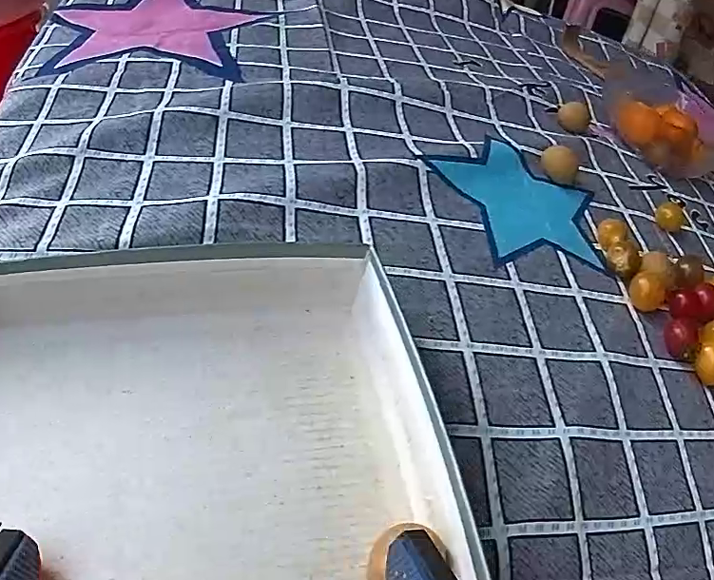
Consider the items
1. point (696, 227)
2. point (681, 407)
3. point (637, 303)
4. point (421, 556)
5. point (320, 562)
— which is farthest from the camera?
point (696, 227)

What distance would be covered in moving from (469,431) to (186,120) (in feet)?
0.78

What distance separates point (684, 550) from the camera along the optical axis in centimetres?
21.7

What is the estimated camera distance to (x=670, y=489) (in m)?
0.24

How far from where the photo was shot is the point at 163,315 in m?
0.23

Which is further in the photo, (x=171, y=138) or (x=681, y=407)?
(x=171, y=138)

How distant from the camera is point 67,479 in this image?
0.17 m

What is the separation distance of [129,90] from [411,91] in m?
0.20

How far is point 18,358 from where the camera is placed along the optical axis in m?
0.20

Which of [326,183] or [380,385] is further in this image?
[326,183]

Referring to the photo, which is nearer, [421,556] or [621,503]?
[421,556]

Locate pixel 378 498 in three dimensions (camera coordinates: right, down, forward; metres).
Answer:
(0.010, 0.073, 0.200)

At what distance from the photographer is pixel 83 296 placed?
0.22m

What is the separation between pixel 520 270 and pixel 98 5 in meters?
0.43

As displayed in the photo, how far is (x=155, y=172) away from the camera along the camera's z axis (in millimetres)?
304

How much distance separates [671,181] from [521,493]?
35.4cm

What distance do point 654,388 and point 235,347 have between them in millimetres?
214

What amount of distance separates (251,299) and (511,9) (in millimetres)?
539

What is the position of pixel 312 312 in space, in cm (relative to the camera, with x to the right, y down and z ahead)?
(-1.9, 1.0, 25.3)

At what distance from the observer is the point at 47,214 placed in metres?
0.26

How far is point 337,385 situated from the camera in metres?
0.23

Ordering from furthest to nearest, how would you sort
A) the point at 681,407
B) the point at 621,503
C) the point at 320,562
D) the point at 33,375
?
the point at 681,407 → the point at 621,503 → the point at 33,375 → the point at 320,562

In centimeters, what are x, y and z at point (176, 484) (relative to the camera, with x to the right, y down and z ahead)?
(-6.0, 6.6, 18.4)
